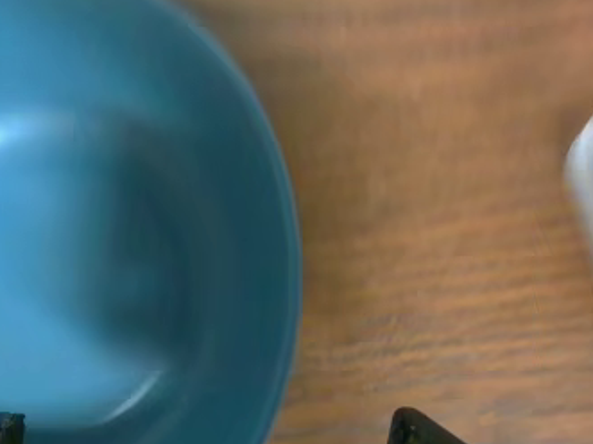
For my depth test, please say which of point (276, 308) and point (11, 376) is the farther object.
point (11, 376)
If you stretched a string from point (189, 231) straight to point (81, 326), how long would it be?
5 centimetres
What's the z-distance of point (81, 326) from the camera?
18 centimetres
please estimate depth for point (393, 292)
19 centimetres
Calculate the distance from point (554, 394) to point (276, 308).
9 centimetres
